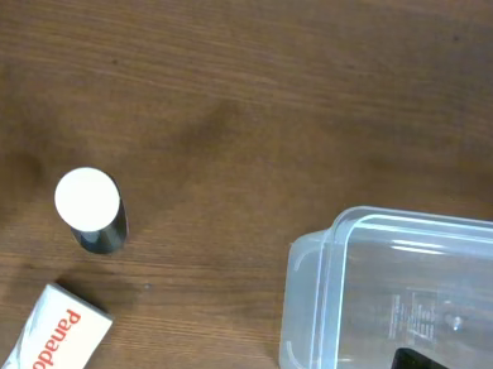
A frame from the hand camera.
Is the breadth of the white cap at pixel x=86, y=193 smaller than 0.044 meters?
Yes
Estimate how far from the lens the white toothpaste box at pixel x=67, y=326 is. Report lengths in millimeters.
268
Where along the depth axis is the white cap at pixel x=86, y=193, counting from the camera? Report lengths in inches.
7.8
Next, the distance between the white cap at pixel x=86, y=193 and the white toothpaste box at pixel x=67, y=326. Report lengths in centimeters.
11.2
